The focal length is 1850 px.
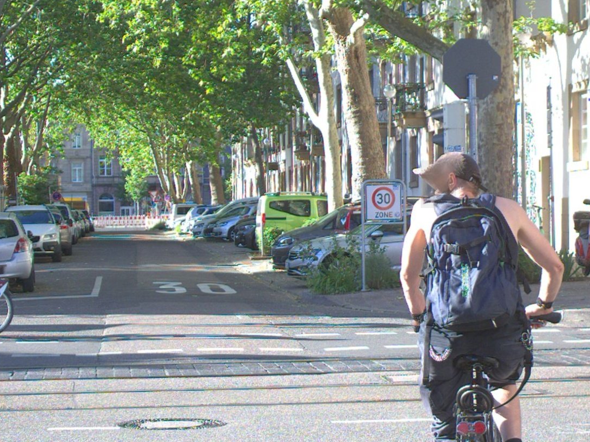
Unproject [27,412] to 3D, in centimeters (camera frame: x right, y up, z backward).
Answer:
(-211, -151, -1468)

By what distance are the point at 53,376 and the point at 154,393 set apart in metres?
2.23

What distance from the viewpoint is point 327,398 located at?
15.5 m

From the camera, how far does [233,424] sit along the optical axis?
13.5m

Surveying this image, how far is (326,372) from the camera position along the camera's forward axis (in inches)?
726

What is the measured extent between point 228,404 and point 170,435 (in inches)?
93.3

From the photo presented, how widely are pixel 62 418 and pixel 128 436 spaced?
144cm

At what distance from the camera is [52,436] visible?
1275cm

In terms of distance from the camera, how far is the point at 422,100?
63407 mm

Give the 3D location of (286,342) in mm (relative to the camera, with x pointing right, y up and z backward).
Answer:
(-95, -1439, -21995)

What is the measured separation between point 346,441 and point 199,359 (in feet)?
25.5

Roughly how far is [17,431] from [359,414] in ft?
8.82

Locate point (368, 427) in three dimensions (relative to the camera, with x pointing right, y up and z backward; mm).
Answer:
(520, -1450, -13049)

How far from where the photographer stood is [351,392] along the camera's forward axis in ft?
52.4

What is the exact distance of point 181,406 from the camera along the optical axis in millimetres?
15100

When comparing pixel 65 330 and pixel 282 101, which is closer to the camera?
pixel 65 330

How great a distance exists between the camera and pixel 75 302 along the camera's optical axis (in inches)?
1217

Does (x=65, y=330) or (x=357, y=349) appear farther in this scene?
(x=65, y=330)

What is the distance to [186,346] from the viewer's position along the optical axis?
21.5 meters

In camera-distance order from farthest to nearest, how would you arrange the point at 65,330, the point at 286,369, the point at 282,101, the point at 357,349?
1. the point at 282,101
2. the point at 65,330
3. the point at 357,349
4. the point at 286,369

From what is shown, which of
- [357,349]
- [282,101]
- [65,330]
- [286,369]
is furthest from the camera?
[282,101]

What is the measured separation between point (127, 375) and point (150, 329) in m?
6.14
